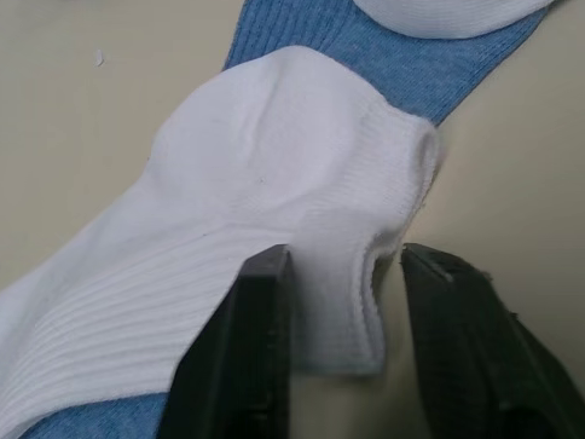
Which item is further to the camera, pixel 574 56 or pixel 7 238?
pixel 7 238

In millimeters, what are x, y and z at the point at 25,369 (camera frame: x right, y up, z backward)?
(-65, -37, -119)

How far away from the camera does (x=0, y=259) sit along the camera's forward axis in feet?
0.653

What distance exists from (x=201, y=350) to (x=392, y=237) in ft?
0.163

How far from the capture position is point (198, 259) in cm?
11.3

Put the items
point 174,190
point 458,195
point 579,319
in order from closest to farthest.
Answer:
1. point 579,319
2. point 458,195
3. point 174,190

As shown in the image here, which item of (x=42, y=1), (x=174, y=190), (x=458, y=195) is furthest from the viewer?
(x=42, y=1)

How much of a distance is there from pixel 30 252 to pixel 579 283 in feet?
0.608

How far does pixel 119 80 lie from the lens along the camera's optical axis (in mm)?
216

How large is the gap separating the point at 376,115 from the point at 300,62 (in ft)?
0.099

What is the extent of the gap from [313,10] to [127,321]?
0.344 ft

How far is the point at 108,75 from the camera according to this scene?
0.225m

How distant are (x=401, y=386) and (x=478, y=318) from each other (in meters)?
0.029

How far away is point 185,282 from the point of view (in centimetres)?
11.1

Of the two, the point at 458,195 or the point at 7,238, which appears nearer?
the point at 458,195

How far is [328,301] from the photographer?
0.090 metres

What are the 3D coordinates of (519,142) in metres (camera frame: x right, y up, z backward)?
(0.049, 0.017, -0.101)

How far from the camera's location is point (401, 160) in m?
0.104

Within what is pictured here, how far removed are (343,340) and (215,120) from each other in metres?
0.078

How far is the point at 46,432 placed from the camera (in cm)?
11.2

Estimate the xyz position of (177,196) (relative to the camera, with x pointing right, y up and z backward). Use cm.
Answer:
(-3.3, 0.7, -13.7)

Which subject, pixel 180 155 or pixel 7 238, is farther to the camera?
pixel 7 238

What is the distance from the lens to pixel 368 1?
0.130 metres
